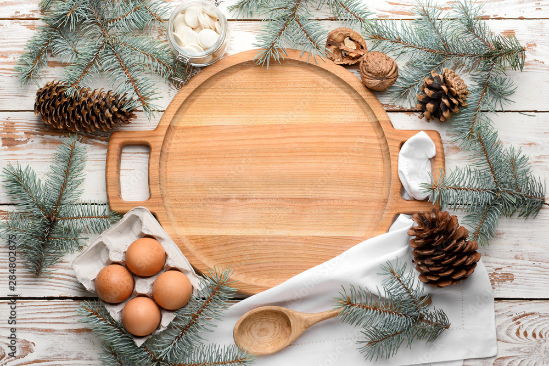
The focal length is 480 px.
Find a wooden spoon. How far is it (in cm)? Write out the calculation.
Location: (273, 328)
Opposite edges: (233, 337), (338, 313)
Span in the image = sqrt((338 - 233)^2 + (337 - 313)^2) = 108 px
True span ≈ 11.6 cm
Depth = focal length * true span / span in the image = 480 * 11.6 / 108 = 51.6 cm
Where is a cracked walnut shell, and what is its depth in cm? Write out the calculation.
Location: (345, 46)
Opposite edges: (327, 39), (364, 54)
Span in the image = sqrt((364 - 327)^2 + (54 - 39)^2) = 40 px
True span ≈ 4.4 cm
Depth = focal length * true span / span in the image = 480 * 4.4 / 40 = 52.8 cm
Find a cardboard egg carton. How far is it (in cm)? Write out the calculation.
Location: (117, 255)
Opposite edges: (97, 237), (196, 293)
Span in the image = sqrt((196 - 97)^2 + (293 - 237)^2) = 114 px
True span ≈ 12.0 cm
Depth = focal length * true span / span in the image = 480 * 12.0 / 114 = 50.5 cm
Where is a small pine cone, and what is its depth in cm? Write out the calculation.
Location: (80, 108)
Opposite edges: (34, 103), (134, 115)
Span in the image = sqrt((134 - 34)^2 + (115 - 103)^2) = 101 px
True span ≈ 10.7 cm
Depth = focal length * true span / span in the image = 480 * 10.7 / 101 = 50.9 cm
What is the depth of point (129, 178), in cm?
54.7
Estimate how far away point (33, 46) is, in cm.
54.1
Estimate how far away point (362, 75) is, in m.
0.537
